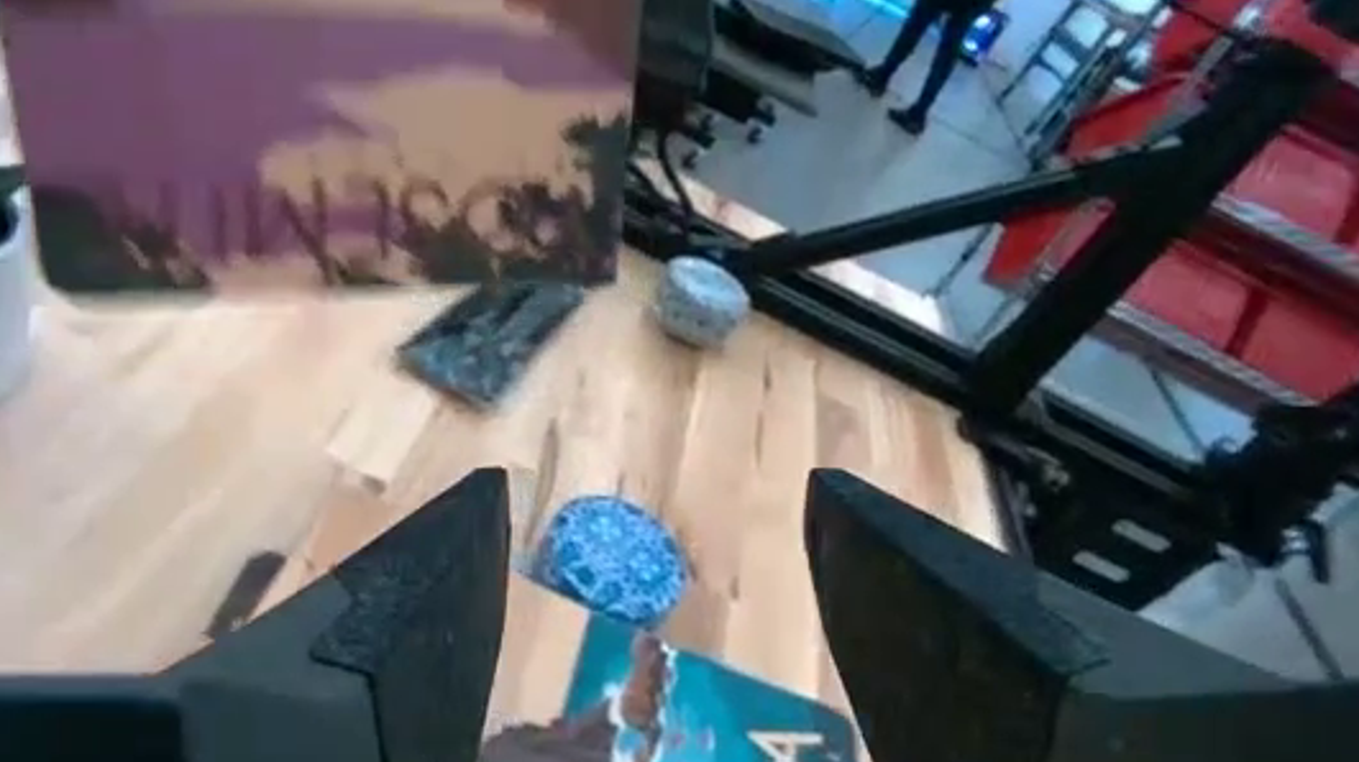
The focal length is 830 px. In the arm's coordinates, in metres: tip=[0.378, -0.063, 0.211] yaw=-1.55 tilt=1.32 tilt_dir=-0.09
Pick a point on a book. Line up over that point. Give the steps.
Book: pixel (676, 740)
Spot straight below the gripper: below the picture
Gap right in the picture ≈ 0.097 m
Gap up in the picture ≈ 0.082 m
Picture right, in the arm's axes = (cos(yaw), sin(yaw)) = (cos(-1.55), sin(-1.55)) = (0.021, -1.000)
Picture up, in the arm's axes = (-sin(yaw), cos(yaw)) = (1.000, 0.021)
Move = gap right × picture right + gap up × picture up = 0.097 × (0.021, -1.000) + 0.082 × (1.000, 0.021) = (0.084, -0.095) m
Goal = tip + move = (0.378, -0.063) + (0.084, -0.095) = (0.462, -0.158) m
Length of the move = √(0.084² + (-0.095)²) = 0.127 m
Lined up to begin with (within 0.02 m)? 0.127 ≥ 0.02, so no
